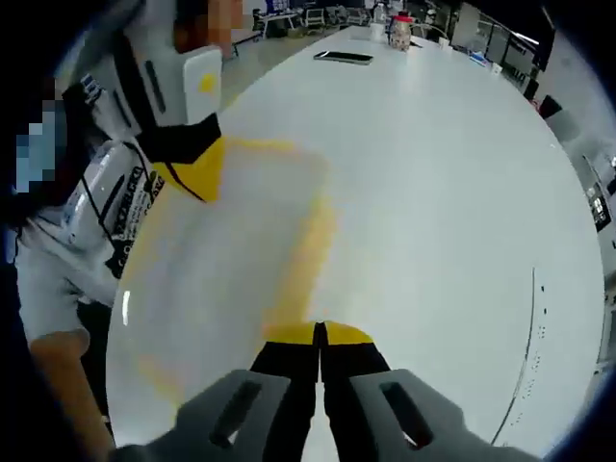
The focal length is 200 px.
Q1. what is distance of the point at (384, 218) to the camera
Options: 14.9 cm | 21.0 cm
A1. 21.0 cm

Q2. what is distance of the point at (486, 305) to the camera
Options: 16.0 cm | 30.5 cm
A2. 16.0 cm

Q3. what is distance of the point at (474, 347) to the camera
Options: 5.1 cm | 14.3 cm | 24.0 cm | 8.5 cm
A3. 14.3 cm

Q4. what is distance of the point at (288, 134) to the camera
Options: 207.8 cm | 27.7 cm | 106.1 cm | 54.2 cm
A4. 27.7 cm

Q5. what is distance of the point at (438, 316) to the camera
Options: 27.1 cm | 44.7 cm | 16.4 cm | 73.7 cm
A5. 16.4 cm

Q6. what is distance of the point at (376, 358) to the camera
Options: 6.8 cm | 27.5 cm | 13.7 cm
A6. 6.8 cm

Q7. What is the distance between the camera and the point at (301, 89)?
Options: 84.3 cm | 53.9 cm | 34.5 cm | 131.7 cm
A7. 34.5 cm

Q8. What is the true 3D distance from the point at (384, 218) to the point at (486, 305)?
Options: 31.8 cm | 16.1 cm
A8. 16.1 cm

